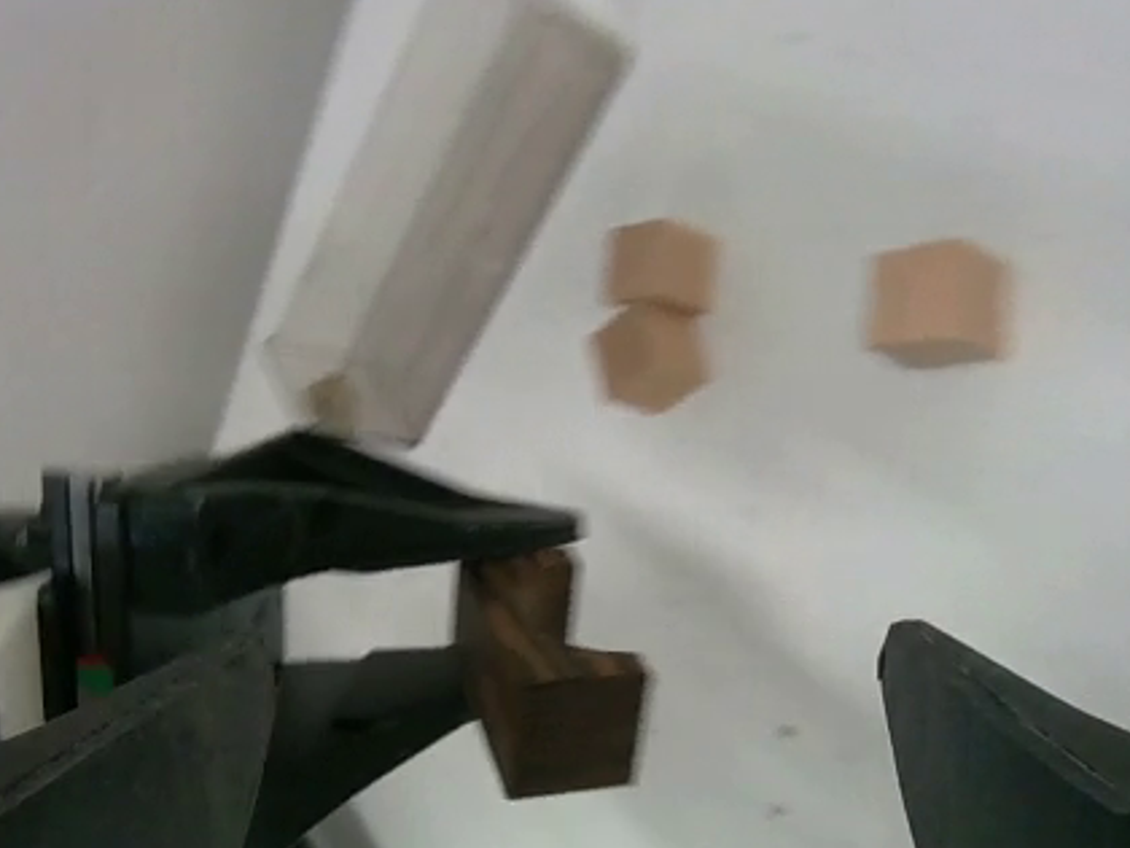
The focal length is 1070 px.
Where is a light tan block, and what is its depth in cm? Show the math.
Location: (657, 259)
Edge pixels: (608, 260), (718, 267)
Apparent span = √((718 - 608)² + (267 - 260)²) = 110 px
Actual span ≈ 4.3 cm
Distance from the camera = focal length · actual span / apparent span = 1070 · 4.3 / 110 = 41.8 cm
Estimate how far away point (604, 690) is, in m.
0.22
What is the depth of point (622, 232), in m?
0.41
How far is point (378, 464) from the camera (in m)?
0.28
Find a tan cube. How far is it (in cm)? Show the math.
Location: (940, 294)
Edge pixels: (870, 304), (1007, 304)
Apparent span = 1007 - 870 = 137 px
Actual span ≈ 4.1 cm
Distance from the camera = focal length · actual span / apparent span = 1070 · 4.1 / 137 = 32.0 cm
